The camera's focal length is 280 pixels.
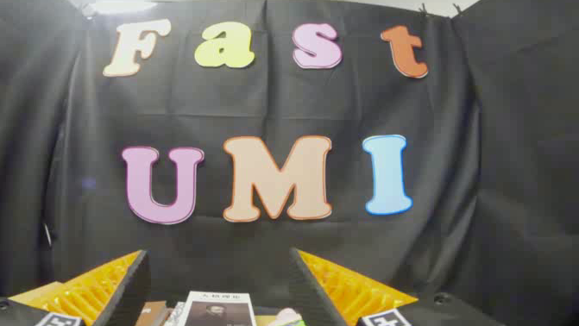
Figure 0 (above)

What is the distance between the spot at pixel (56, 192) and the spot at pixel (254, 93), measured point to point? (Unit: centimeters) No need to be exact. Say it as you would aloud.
eighty-eight centimetres
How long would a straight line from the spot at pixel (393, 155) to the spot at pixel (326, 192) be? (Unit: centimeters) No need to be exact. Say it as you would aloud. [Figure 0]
twenty-nine centimetres
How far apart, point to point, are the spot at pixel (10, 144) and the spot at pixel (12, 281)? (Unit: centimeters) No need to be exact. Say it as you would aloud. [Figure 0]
fifty-eight centimetres
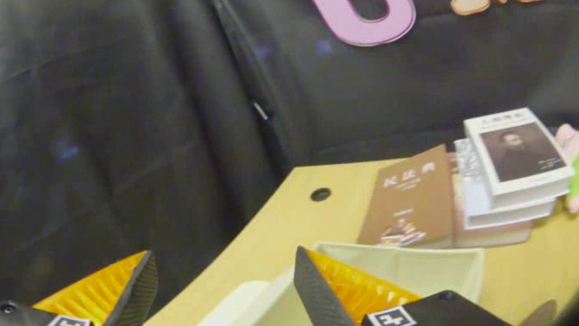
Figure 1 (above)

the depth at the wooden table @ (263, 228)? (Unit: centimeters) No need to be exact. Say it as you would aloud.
sixty-nine centimetres
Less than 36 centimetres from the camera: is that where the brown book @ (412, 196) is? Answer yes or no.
no
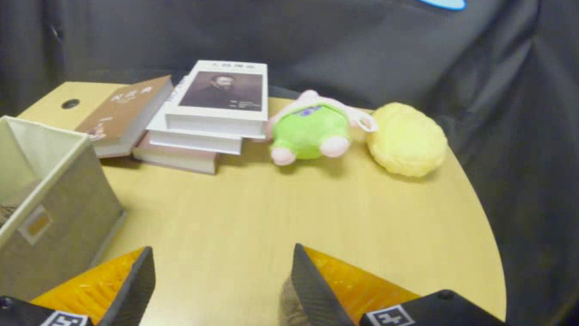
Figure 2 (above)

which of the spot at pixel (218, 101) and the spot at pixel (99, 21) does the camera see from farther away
the spot at pixel (99, 21)
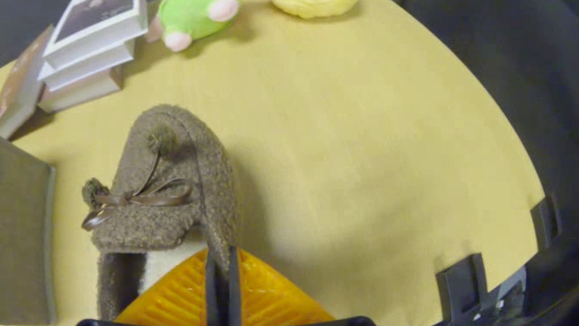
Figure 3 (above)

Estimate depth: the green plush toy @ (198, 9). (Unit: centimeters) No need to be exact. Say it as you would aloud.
thirty-four centimetres
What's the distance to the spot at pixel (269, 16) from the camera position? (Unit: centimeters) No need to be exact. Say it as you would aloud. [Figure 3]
forty-four centimetres
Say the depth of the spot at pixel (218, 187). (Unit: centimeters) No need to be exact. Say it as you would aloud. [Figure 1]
eighty-five centimetres
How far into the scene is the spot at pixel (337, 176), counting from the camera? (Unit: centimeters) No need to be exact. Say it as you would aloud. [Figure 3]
thirty-one centimetres
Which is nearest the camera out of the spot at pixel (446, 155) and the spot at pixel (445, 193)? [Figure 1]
the spot at pixel (445, 193)
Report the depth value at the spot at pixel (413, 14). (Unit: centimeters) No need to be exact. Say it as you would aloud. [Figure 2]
sixty-three centimetres
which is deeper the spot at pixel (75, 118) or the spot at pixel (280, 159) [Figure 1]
the spot at pixel (280, 159)
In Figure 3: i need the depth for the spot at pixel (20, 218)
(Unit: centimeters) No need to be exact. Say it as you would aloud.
twenty-one centimetres
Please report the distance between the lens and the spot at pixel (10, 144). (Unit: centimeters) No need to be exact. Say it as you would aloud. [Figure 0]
sixty-two centimetres
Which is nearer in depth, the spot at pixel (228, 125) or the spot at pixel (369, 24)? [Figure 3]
the spot at pixel (228, 125)
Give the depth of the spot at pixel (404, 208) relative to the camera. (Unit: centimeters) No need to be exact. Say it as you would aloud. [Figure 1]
forty-eight centimetres
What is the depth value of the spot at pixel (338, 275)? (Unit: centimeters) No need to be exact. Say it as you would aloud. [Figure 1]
twelve centimetres
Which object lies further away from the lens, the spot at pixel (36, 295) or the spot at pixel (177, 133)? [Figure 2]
the spot at pixel (177, 133)
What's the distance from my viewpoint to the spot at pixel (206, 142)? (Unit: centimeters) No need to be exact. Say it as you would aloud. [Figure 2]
forty-six centimetres
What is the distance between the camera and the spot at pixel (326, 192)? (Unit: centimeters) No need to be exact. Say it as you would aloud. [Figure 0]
ninety-five centimetres
